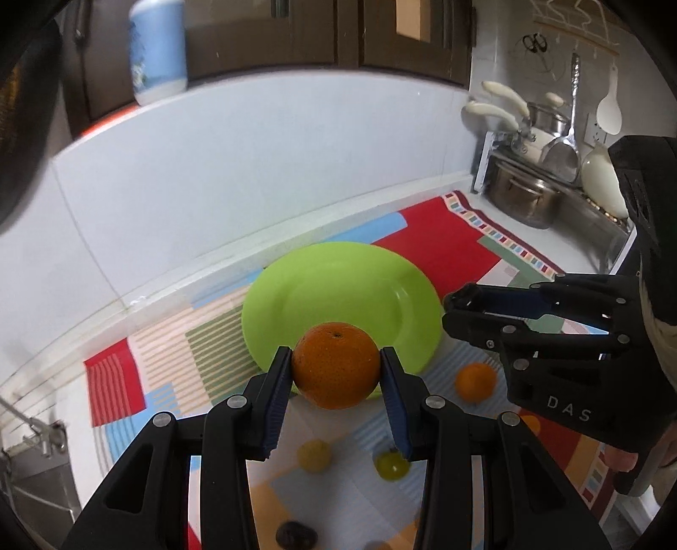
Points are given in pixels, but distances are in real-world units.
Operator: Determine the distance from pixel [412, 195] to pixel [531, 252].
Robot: 0.256 meters.
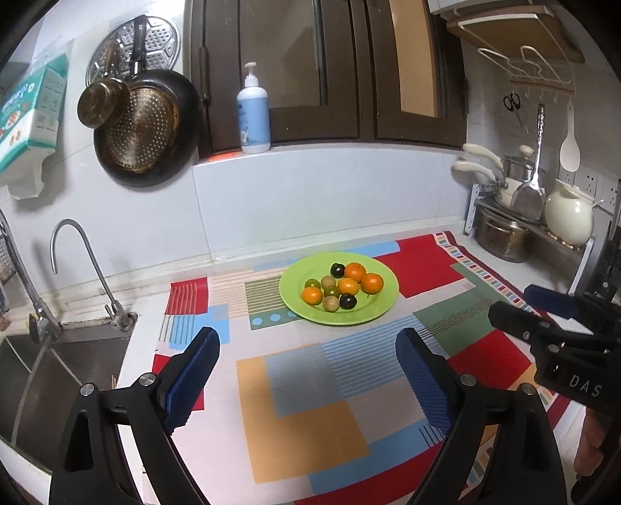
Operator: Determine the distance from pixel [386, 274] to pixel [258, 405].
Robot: 0.327 meters.
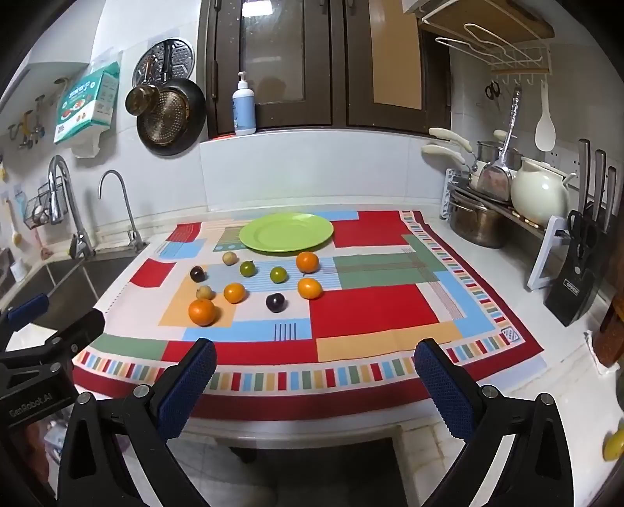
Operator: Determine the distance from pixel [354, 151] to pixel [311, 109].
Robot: 0.180 meters.
